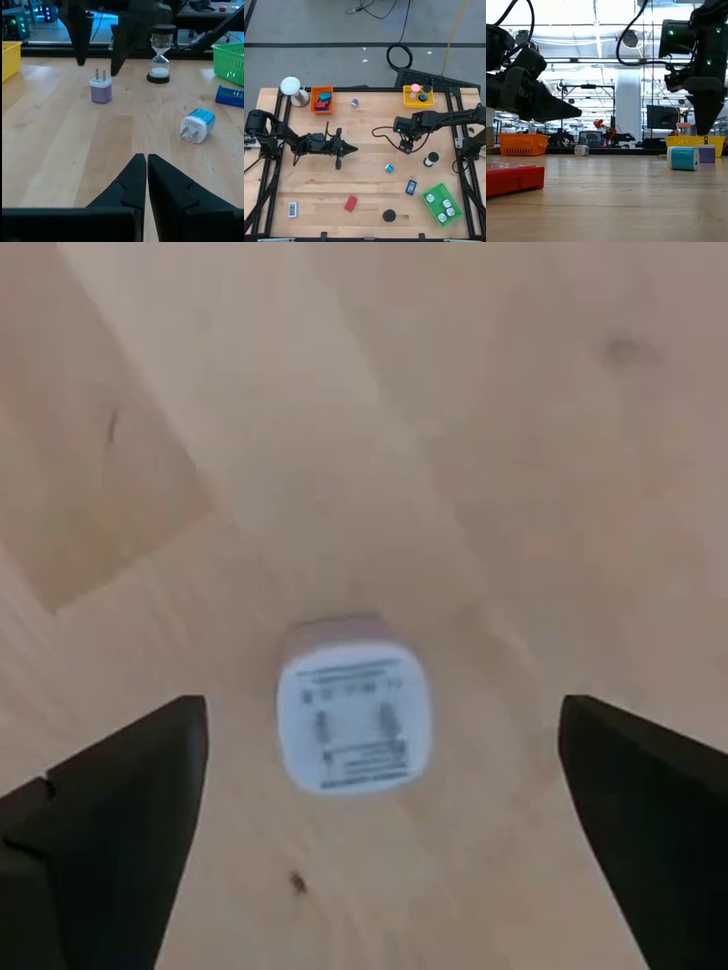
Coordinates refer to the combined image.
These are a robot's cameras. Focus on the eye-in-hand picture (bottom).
Query: Tell me the gap between the fingertips and the small purple-and-white plug adapter near (357, 726). Report lengths in mm. A rough figure will do.
Result: 16 mm from the fingertips.
